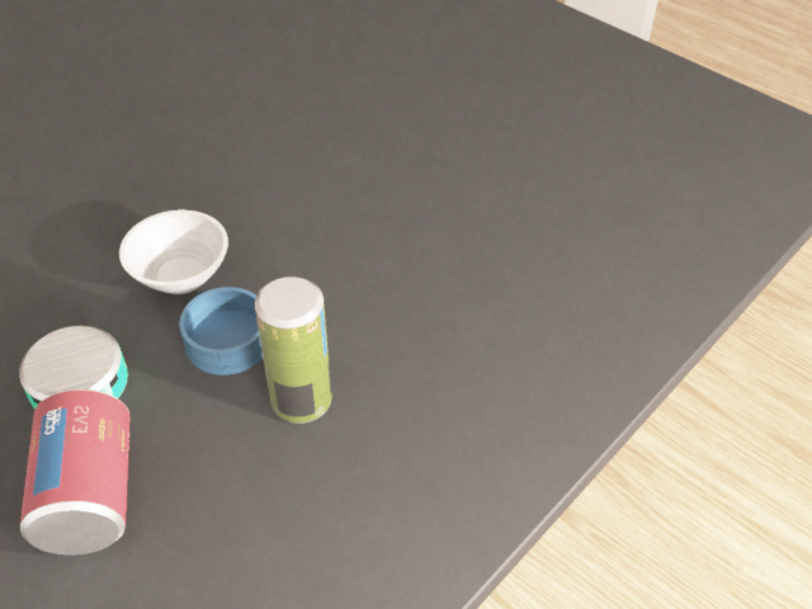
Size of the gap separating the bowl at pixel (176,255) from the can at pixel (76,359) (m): 0.06 m
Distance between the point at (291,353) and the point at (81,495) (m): 0.18 m
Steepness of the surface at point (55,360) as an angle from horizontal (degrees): 0°
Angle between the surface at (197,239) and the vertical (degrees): 35°
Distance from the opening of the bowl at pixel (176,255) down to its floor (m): 0.04 m
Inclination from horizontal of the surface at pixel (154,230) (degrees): 61°
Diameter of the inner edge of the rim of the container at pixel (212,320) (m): 0.07 m
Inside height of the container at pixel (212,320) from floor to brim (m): 0.03 m
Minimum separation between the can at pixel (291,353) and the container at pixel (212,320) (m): 0.03 m
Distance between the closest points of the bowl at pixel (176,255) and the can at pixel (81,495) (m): 0.13 m
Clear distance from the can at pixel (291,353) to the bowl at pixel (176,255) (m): 0.12 m
